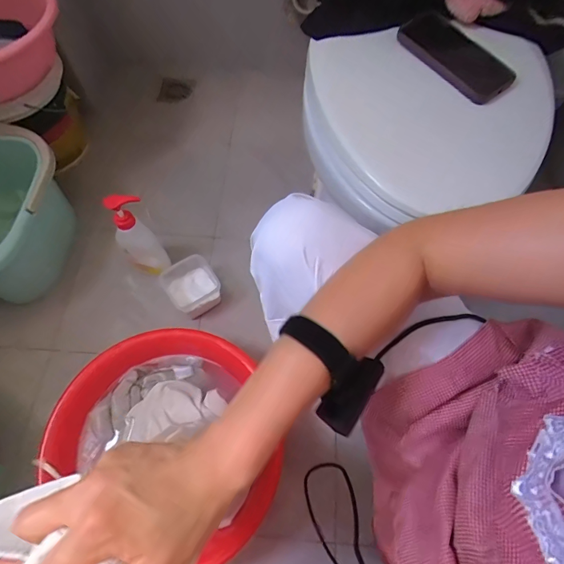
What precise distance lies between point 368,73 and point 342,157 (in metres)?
0.241

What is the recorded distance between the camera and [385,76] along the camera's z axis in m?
0.636

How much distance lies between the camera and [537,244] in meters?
0.245

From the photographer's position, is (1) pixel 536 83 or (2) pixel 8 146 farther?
(2) pixel 8 146

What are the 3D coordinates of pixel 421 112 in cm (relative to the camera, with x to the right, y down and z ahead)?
(24.4, -29.7, 66.3)

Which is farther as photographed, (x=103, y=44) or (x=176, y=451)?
(x=103, y=44)

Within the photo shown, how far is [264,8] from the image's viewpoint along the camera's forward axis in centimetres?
108.0

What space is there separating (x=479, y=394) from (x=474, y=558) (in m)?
0.142

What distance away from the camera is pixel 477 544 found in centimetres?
30.6

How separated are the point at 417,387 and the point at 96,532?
302 millimetres

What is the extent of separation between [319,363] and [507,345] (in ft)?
0.762

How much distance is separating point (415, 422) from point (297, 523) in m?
0.419

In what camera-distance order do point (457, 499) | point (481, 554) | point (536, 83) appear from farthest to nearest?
point (536, 83), point (457, 499), point (481, 554)

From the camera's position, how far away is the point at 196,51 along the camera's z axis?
3.723 feet

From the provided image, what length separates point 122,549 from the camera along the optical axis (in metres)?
0.225

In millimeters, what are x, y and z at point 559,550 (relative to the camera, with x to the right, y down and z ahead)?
(141, 137, 192)

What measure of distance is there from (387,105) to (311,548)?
0.823m

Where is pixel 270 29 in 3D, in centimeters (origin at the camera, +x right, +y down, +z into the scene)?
(-3.4, -76.0, 114.0)

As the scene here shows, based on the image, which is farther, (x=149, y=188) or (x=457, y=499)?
(x=149, y=188)

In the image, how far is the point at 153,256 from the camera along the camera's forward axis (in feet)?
2.652

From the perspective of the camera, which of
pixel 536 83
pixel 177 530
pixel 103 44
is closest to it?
pixel 177 530

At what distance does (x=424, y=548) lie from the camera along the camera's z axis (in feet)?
1.138

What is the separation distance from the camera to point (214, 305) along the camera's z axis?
0.841 metres
